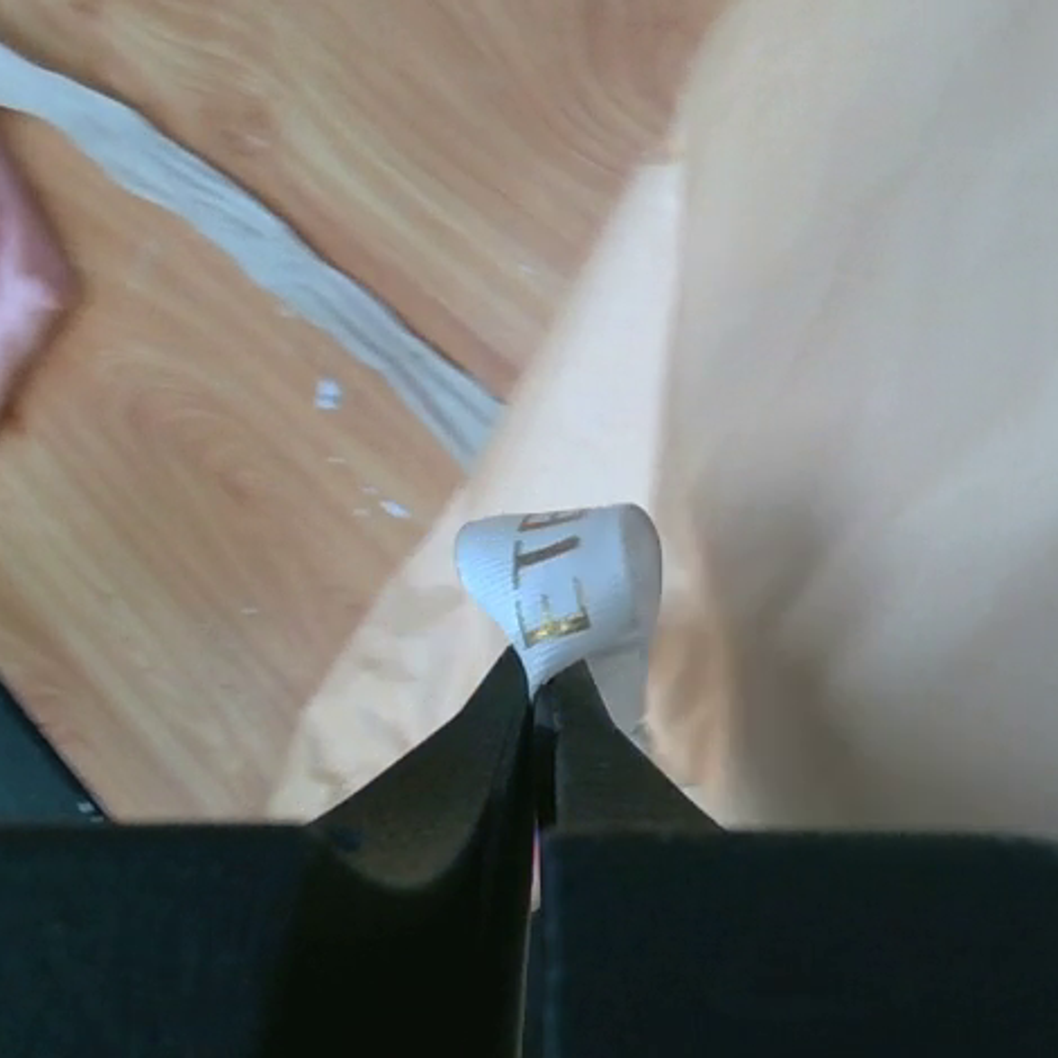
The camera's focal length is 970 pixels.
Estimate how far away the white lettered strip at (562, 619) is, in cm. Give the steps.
Physical size ≈ 2.3 cm
Endpoints: (491, 619), (656, 619)
Size in the image = 656 - 491 = 165 px
Depth = focal length × physical size / size in the image = 970 × 2.3 / 165 = 13.5 cm
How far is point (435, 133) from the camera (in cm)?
25.7
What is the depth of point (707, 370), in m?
0.231
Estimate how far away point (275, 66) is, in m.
0.281
